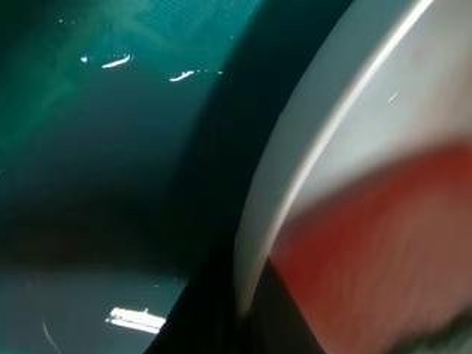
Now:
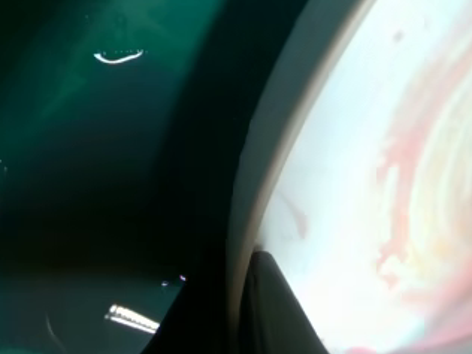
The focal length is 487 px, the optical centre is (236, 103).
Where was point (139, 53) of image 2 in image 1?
[127, 57]
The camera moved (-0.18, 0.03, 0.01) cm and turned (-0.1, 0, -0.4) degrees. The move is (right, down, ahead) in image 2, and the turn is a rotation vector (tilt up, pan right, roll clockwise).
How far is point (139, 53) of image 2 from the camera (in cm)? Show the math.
Match in image 1: (127, 57)
Lens distortion: small
Corrected for the turn = (127, 57) rotated by (0.1, 0, 0.4) degrees = (127, 55)
Disparity in x = 127 − 139 = -12 px
Pixels from centre = 127 − 236 = -109 px
Depth = (focal length × move right − pixels from centre × move ahead) ÷ disparity = (487 × (-0.18) − (-109) × 0.01) ÷ (-12) = (-87.66 − (-1.09)) ÷ (-12) = -86.57 ÷ (-12) = 7.2 cm
